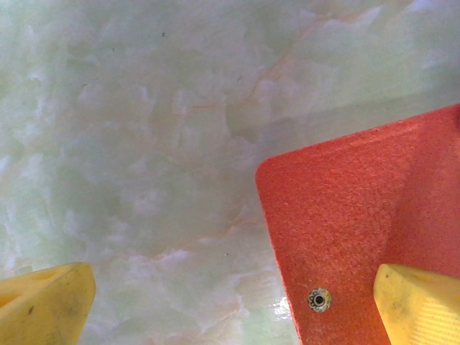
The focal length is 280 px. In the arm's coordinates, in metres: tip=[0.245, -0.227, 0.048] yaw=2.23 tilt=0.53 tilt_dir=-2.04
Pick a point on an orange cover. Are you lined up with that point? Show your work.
Orange cover: at (358, 201)
Where the gripper would land: (252, 234)
Error right in the image ≈ 0.041 m
Error up in the image ≈ 0.020 m
Image right, in the arm's axes = (cos(yaw), sin(yaw)) = (cos(2.23), sin(2.23)) = (-0.612, 0.790)
Image up, in the arm's axes = (-sin(yaw), cos(yaw)) = (-0.790, -0.612)
Move = error right * image right + error up * image up = 0.041 * (-0.612, 0.790) + 0.020 * (-0.790, -0.612) = (-0.041, 0.020) m
New position = tip + move = (0.245, -0.227) + (-0.041, 0.020) = (0.204, -0.207) m
Distance to move = sqrt((-0.041)^2 + 0.020^2) = 0.046 m
Lined up (within 0.02 m)? 0.046 >= 0.02, so no
